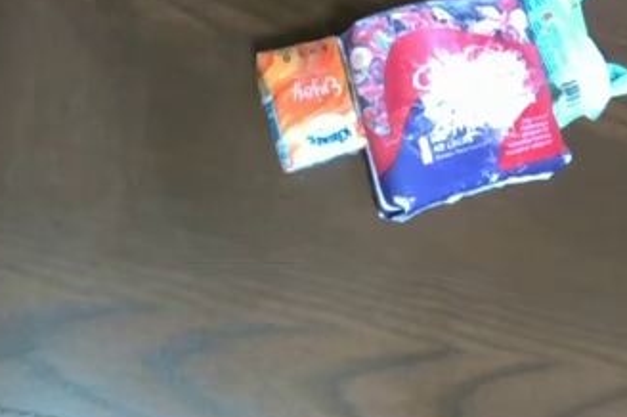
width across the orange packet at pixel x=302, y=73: 0.054 meters
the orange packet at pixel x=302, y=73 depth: 0.385 meters
